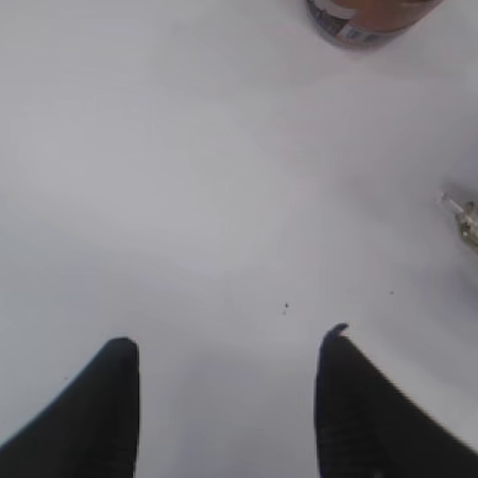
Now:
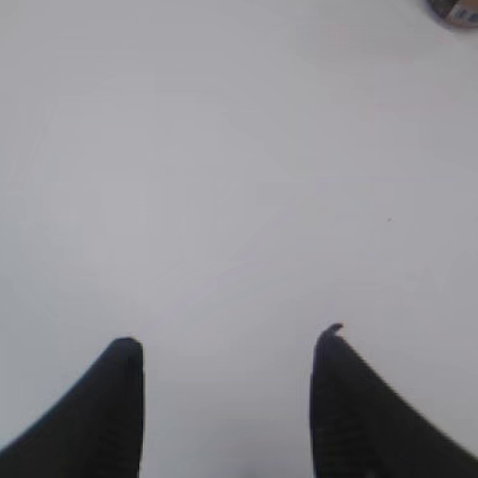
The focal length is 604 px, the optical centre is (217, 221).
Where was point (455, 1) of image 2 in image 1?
[345, 21]
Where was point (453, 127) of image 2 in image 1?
[353, 176]
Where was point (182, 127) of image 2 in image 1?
[6, 214]
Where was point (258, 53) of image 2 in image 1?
[98, 101]
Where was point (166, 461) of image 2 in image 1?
out of view
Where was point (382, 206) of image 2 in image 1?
[273, 288]
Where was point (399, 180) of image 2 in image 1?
[292, 252]
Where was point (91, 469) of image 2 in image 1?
on the gripper
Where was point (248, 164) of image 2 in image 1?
[100, 254]
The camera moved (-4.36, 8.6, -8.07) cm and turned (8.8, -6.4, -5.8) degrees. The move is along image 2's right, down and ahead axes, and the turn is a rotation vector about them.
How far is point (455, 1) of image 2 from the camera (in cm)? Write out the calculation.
Same point in image 1: (345, 21)
Lens distortion: small
Corrected for the turn = (345, 21) rotated by (-8.8, 6.4, 5.8) degrees = (426, 132)
Parallax in y = 132 - 1 = 131 px
Pixels from centre = 132 - 221 = -89 px
Depth = (focal length * move down - pixels from centre * move ahead) / parallax = (604 * 8.6 - (-89) * (-8.07)) / 131 = (5194.4 - 718.23) / 131 = 4476.17 / 131 = 34.2 cm
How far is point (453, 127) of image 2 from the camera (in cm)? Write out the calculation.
Same point in image 1: (353, 176)
Lens distortion: small
Corrected for the turn = (353, 176) rotated by (-8.8, 6.4, 5.8) degrees = (426, 287)
Parallax in y = 287 - 127 = 160 px
Pixels from centre = 287 - 221 = 66 px
Depth = (focal length * move down - pixels from centre * move ahead) / parallax = (604 * 8.6 - 66 * (-8.07)) / 160 = (5194.4 - (-532.62)) / 160 = 5727.02 / 160 = 35.8 cm
